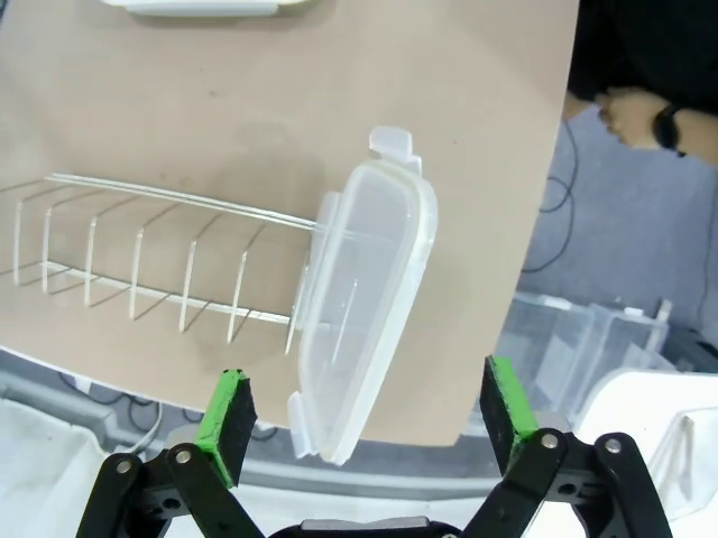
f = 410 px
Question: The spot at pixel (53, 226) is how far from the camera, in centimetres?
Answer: I'd say 31.8 centimetres.

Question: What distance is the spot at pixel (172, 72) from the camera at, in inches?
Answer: It's about 11.6 inches away.

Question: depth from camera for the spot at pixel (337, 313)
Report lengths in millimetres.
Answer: Maybe 283 millimetres.

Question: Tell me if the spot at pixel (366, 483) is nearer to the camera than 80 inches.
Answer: yes

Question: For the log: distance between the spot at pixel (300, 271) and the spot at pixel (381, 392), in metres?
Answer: About 0.147 metres.

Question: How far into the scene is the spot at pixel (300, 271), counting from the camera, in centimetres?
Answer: It's 35.1 centimetres away.

